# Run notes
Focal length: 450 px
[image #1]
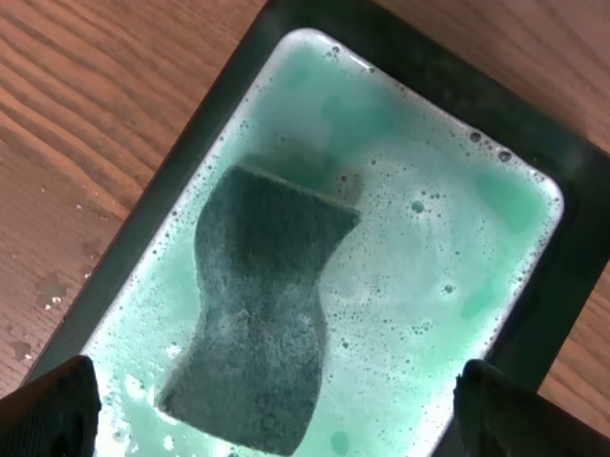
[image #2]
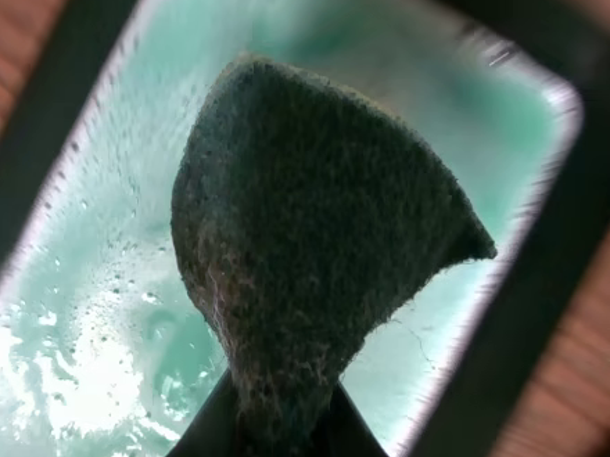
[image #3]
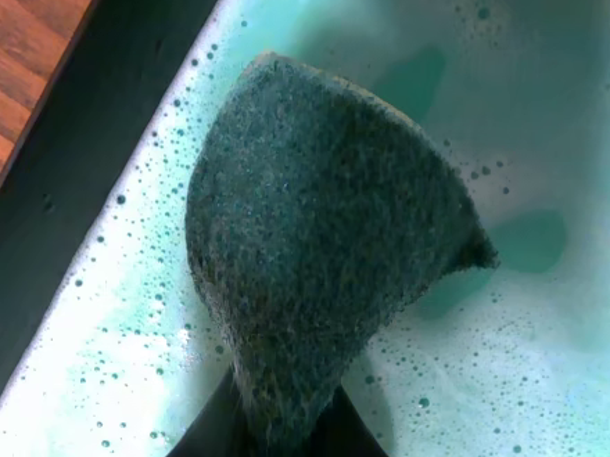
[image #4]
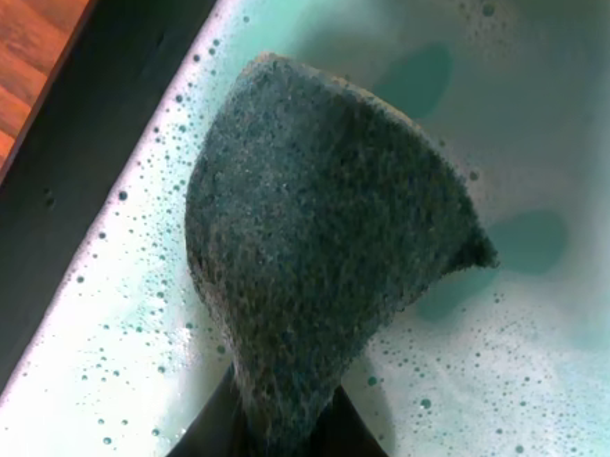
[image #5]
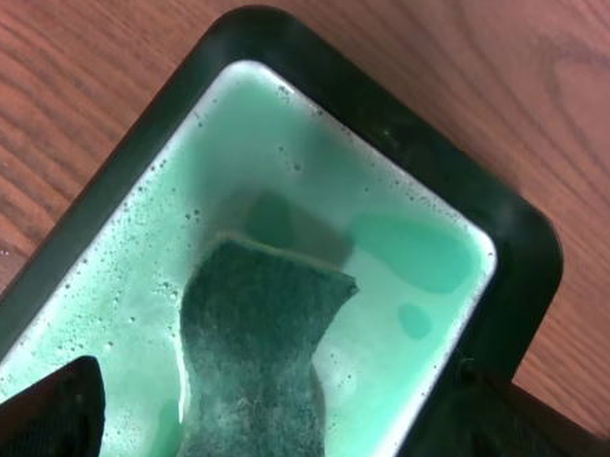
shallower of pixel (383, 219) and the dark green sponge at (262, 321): The dark green sponge at (262, 321).
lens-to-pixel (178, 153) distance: 0.200m.
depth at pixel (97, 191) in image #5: 0.186m.
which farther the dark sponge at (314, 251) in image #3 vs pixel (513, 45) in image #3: Pixel (513, 45) in image #3.
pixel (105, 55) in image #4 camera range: 0.083m.
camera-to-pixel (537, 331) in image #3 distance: 0.122m.
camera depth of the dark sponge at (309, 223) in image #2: 0.081m.
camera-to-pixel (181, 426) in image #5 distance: 0.193m.
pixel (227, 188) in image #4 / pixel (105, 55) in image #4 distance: 0.036m.
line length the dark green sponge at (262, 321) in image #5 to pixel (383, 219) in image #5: 0.086m.
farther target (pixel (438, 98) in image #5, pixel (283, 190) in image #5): Pixel (438, 98) in image #5.
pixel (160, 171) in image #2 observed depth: 0.164m.
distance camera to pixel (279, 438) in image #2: 0.073m.
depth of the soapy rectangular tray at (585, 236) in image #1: 0.220m.
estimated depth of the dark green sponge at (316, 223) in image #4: 0.075m.
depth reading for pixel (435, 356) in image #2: 0.195m.
